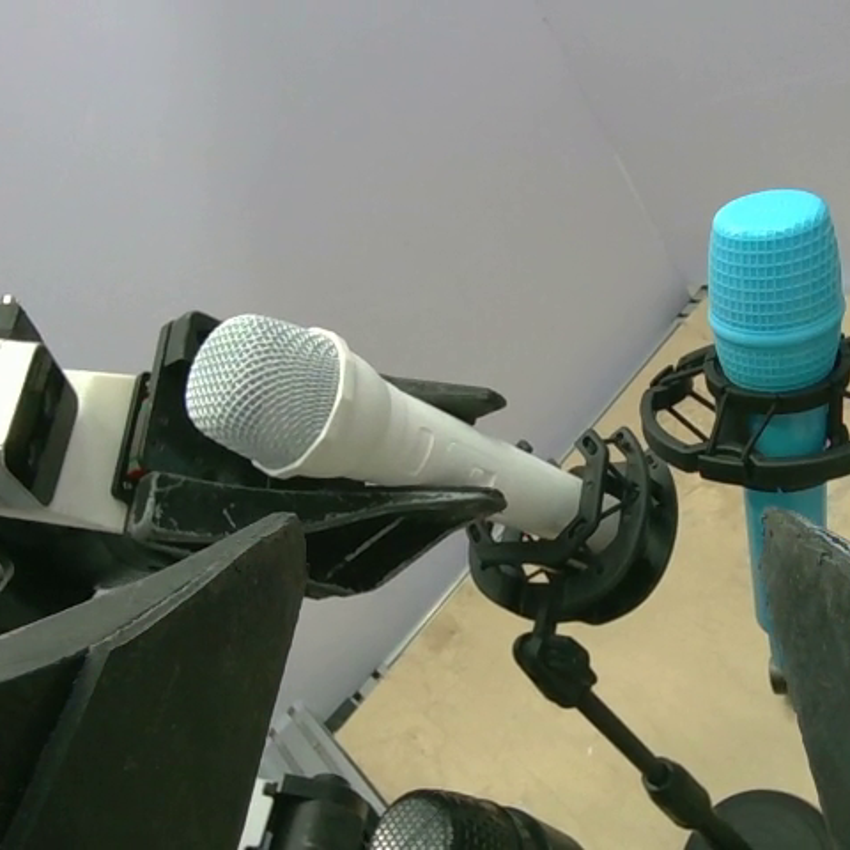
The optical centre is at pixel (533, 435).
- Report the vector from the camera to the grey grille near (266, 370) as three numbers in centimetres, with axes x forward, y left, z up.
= 22.7, 7.9, 1.9
